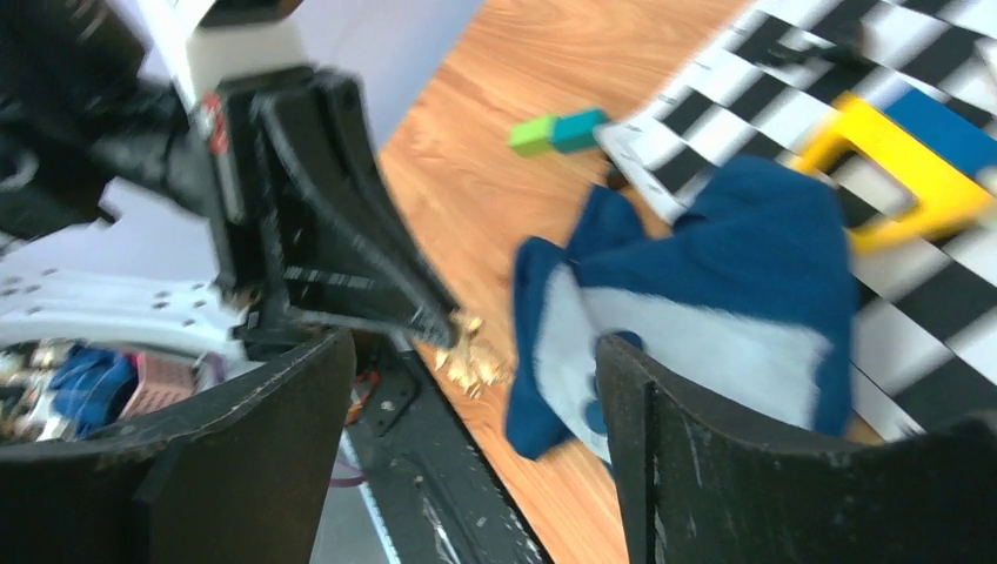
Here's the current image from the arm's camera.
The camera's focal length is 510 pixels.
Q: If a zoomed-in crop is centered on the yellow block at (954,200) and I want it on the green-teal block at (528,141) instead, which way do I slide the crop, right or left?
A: left
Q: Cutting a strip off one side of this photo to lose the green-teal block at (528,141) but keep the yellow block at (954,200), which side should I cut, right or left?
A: left
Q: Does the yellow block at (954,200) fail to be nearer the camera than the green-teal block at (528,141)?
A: no
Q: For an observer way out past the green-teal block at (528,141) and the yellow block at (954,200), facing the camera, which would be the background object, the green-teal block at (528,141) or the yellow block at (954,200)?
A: the yellow block
